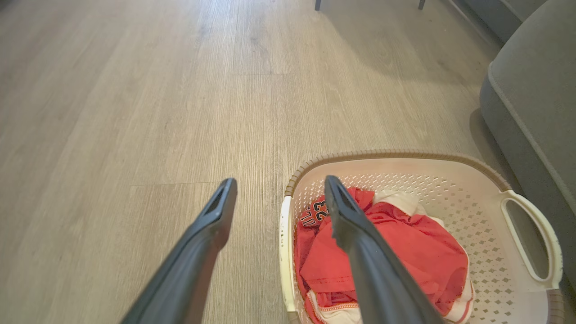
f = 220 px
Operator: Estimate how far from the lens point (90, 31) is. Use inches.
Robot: around 28.2 in
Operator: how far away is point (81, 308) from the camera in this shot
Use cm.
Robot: around 32.7 cm
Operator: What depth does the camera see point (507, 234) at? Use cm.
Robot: around 27.5 cm
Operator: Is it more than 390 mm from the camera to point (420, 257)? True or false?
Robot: false
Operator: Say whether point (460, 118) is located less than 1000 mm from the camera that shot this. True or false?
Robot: true
